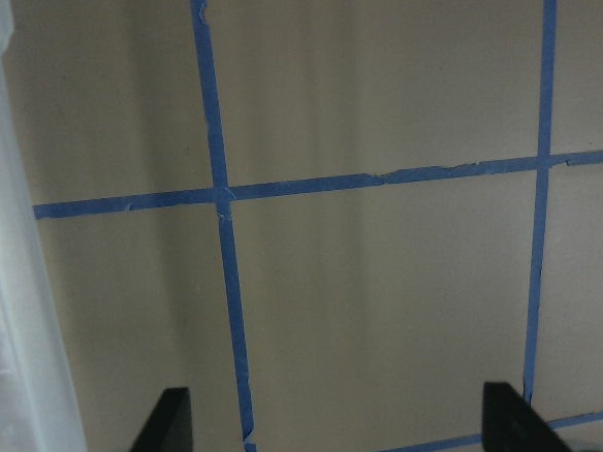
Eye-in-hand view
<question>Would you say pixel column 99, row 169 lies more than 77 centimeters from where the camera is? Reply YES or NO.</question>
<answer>NO</answer>
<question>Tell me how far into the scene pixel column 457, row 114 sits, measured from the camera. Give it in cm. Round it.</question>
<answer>34 centimeters</answer>
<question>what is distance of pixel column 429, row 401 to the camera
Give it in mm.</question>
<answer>402 millimeters</answer>
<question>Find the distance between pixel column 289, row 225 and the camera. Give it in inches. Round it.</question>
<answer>14 inches</answer>
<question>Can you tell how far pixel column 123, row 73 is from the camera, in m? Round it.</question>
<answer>0.30 meters</answer>
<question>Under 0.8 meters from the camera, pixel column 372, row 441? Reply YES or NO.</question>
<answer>YES</answer>
